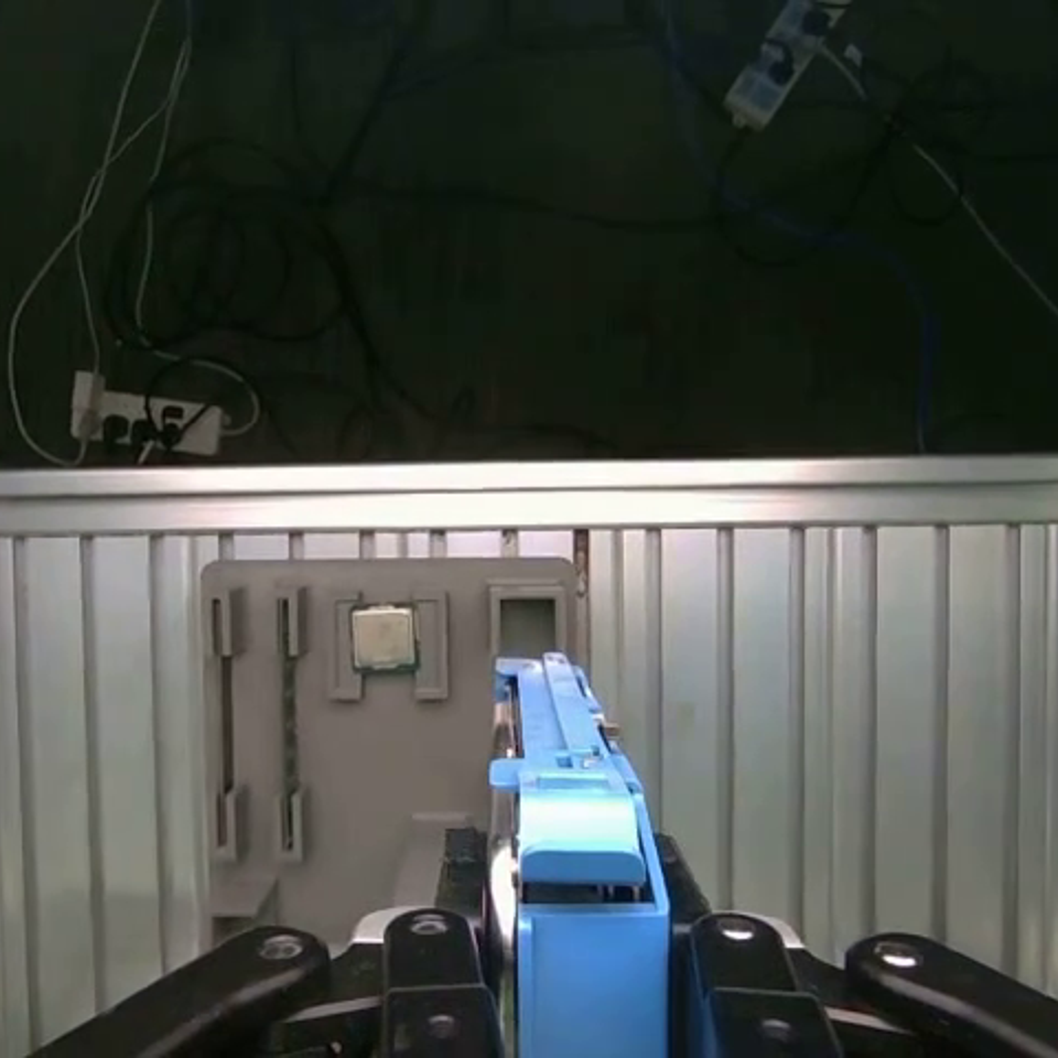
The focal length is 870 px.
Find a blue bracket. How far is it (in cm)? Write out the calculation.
Position in the image: (594, 902)
Opposite edges: (519, 865), (655, 850)
Apparent size = √((655 − 519)² + (865 − 850)²) = 137 px
Real size ≈ 2.0 cm
Depth = focal length × real size ÷ apparent size = 870 × 2.0 ÷ 137 = 12.7 cm
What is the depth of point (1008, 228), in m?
1.29
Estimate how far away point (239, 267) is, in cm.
130.8
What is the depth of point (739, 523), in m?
0.48
